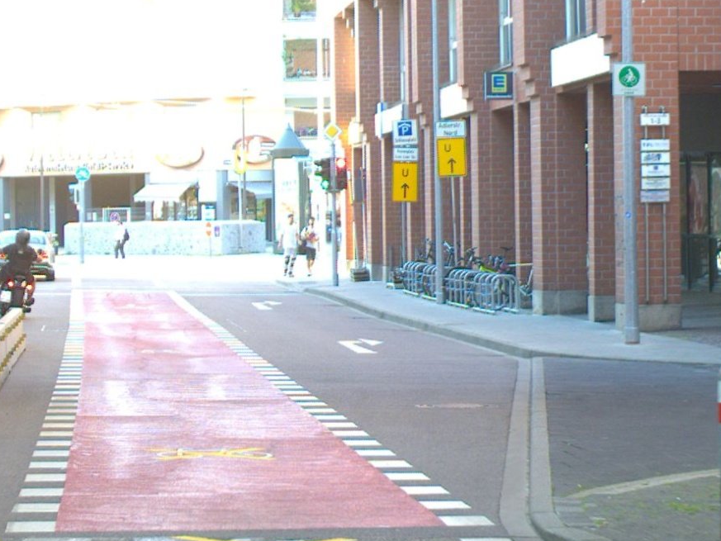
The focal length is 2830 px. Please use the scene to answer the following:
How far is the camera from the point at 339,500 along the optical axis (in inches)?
652

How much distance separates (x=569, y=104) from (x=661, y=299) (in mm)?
11364

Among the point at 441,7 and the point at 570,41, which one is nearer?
the point at 570,41

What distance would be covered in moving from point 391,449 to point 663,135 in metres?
19.7

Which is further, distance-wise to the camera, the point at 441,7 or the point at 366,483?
the point at 441,7

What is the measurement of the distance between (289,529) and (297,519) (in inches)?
22.5

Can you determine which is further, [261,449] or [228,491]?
[261,449]

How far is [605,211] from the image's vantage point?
47.0 metres

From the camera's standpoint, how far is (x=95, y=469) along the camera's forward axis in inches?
733

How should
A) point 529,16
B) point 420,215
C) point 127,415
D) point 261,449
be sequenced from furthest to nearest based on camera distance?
point 420,215
point 529,16
point 127,415
point 261,449

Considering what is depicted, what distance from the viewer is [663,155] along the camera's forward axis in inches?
1559

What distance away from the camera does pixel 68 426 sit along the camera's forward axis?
76.3 ft

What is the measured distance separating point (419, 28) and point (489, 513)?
184 feet

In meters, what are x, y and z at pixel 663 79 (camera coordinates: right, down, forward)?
(3.83, -2.39, 35.81)

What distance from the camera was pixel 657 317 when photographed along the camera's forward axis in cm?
3615

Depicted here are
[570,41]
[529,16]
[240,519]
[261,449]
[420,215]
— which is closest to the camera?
[240,519]

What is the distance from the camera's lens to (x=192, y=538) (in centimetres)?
1461

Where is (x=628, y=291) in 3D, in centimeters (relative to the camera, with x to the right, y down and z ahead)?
(414, 32, 4362)

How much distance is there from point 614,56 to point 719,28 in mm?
3539

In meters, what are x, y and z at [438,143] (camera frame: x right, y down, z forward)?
(1.80, -2.89, 64.83)

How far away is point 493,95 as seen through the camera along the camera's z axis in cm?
5454

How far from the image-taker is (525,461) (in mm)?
19752

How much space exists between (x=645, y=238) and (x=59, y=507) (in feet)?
82.5
